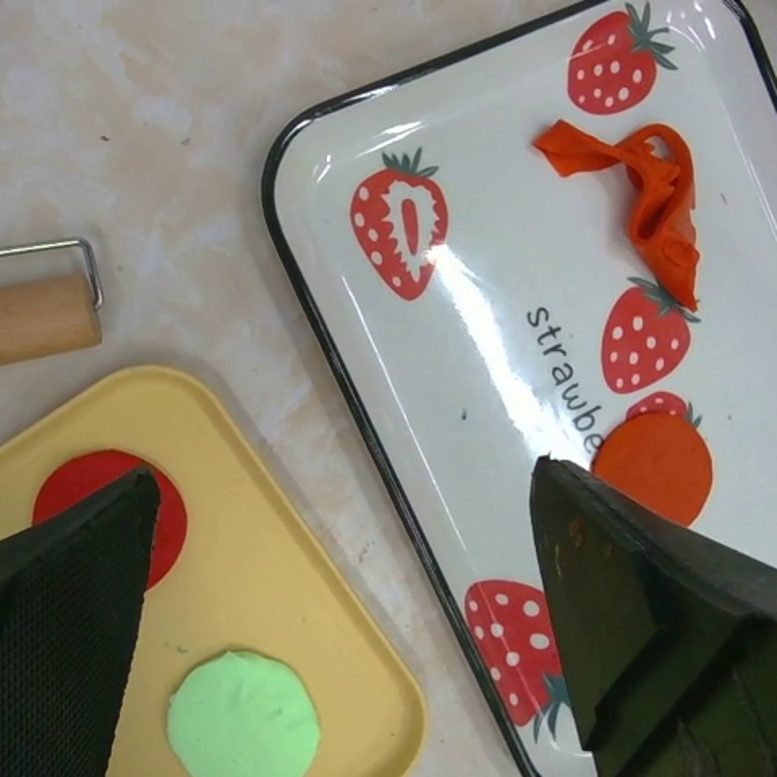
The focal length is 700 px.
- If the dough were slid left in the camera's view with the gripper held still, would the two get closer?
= no
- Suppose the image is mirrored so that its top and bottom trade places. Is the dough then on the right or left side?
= left
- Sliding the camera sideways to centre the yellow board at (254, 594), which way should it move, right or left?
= left
